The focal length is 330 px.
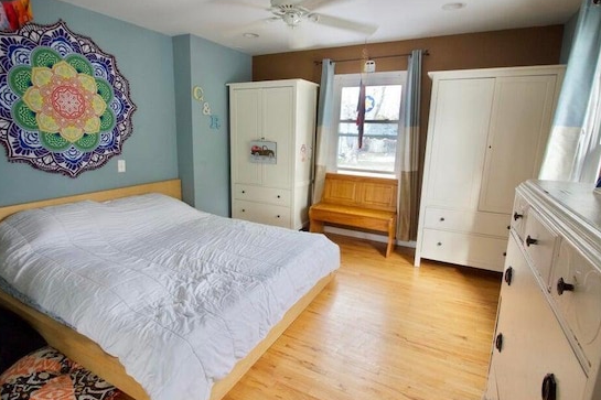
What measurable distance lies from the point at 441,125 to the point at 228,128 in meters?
2.56

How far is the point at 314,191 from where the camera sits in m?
4.39

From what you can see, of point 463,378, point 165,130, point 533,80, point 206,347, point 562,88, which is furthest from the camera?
point 165,130

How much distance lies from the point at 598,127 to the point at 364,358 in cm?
219

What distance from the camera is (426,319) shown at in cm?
261

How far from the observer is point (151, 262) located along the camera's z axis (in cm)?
218

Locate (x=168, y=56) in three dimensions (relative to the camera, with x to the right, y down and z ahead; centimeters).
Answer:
(-148, -160, 361)

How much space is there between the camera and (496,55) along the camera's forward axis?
11.4 ft

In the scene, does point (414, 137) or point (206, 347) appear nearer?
point (206, 347)

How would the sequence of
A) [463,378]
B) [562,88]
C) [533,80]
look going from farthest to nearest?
[533,80], [562,88], [463,378]

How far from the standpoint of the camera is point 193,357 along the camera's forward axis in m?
1.44

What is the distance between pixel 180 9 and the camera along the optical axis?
2815mm

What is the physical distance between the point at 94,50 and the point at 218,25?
1174 mm

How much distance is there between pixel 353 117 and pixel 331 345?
9.72 feet

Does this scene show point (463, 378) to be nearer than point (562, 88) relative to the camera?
Yes

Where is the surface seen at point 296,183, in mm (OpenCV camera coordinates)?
(-61, -206, 4109)

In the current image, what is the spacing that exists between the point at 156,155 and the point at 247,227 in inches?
57.3

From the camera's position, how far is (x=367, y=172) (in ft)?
14.2

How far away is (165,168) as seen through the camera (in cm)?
371

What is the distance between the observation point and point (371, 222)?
386 centimetres

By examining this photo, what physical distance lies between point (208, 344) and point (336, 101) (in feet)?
11.7

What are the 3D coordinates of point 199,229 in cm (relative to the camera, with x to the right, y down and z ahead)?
(-92, 27, 292)

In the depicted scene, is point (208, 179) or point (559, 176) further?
point (208, 179)
